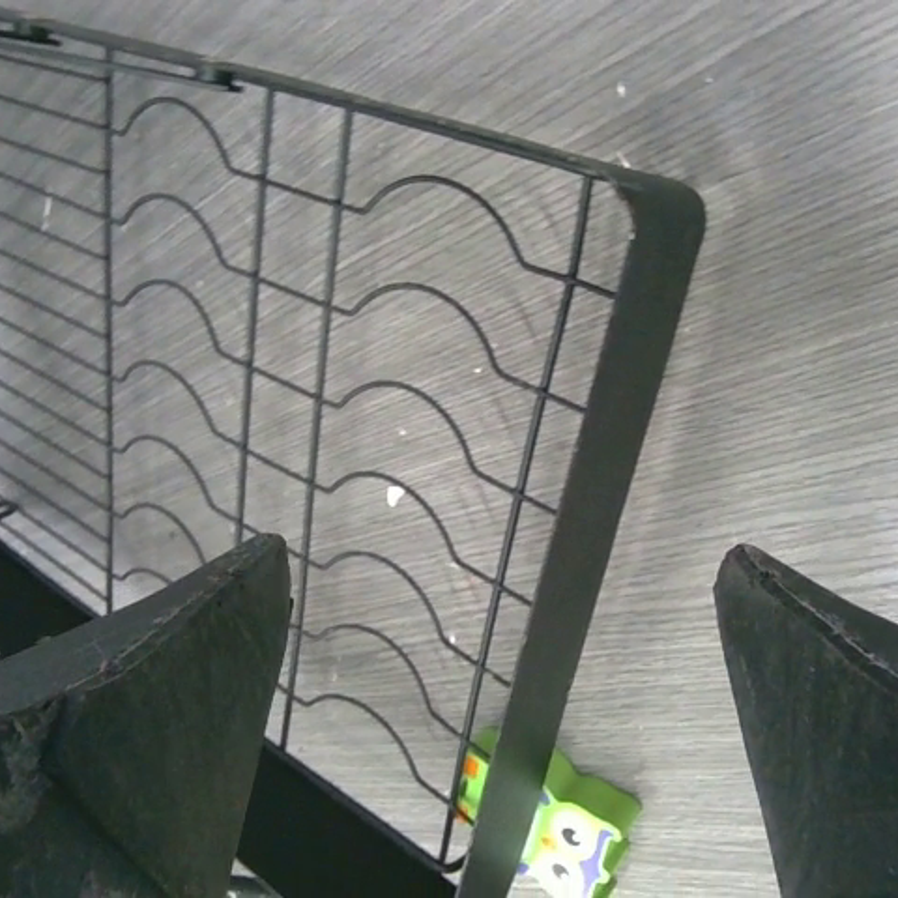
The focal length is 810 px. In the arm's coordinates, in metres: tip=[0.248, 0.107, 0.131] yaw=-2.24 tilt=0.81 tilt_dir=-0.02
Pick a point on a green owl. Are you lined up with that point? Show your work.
Green owl: pixel (575, 850)
Spot straight below the gripper: (717, 433)
Gap right in the image ~ -0.039 m
Gap up in the image ~ -0.161 m
Image right, in the arm's axes = (cos(yaw), sin(yaw)) = (cos(-2.24), sin(-2.24)) = (-0.620, -0.784)
Image up, in the arm's axes = (-sin(yaw), cos(yaw)) = (0.784, -0.620)
Move = gap right * image right + gap up * image up = -0.039 * (-0.620, -0.784) + (-0.161) * (0.784, -0.620) = (-0.102, 0.130) m
New position = tip + move = (0.248, 0.107) + (-0.102, 0.130) = (0.146, 0.237) m
Length of the move = sqrt((-0.102)**2 + 0.130**2) = 0.165 m
Lined up (within 0.02 m)? 0.165 >= 0.02, so no
